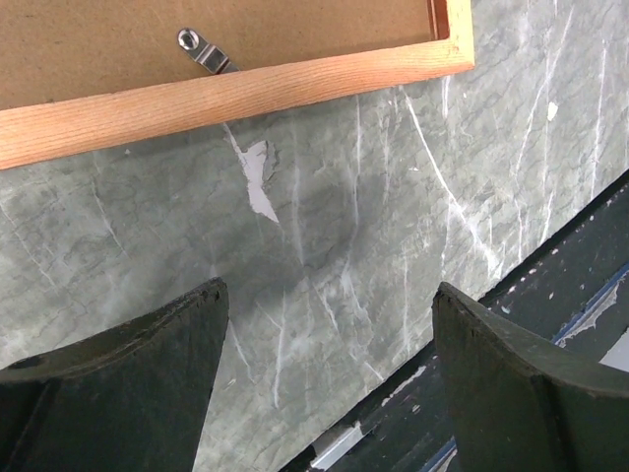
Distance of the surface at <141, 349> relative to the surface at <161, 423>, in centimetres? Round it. 2 cm
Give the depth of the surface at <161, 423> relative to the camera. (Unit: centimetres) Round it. Looks like 10 cm.
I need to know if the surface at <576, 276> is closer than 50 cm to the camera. Yes.
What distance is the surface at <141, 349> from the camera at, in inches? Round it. 4 in, roughly.
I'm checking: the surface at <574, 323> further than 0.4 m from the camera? No.
